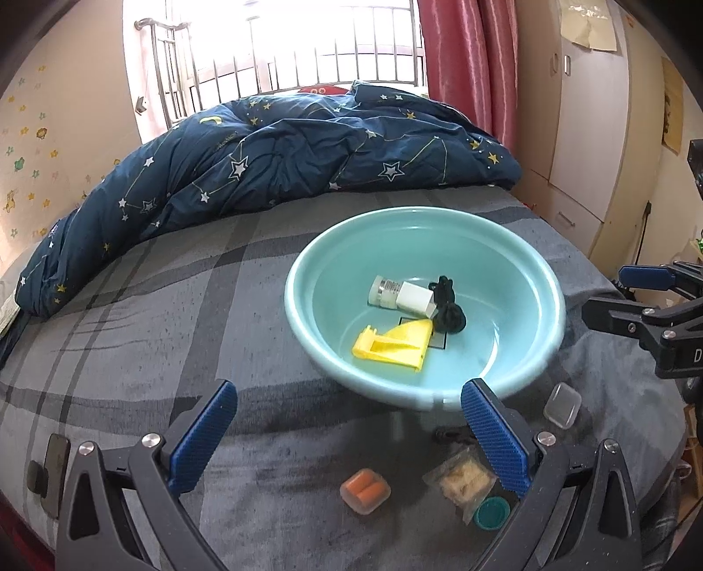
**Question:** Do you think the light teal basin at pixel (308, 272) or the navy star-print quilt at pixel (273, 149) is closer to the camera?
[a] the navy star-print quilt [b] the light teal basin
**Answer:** b

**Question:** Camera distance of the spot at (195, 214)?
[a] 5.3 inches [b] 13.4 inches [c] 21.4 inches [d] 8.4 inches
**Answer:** c

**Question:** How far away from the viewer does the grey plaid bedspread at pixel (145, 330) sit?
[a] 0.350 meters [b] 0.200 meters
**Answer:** a

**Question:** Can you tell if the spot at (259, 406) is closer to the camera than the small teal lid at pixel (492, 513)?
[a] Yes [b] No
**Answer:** b

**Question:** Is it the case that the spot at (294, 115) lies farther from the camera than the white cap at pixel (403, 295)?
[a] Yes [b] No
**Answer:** a

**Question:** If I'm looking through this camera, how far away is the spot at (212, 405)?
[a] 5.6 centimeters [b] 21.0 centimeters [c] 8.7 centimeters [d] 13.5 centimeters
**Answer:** c

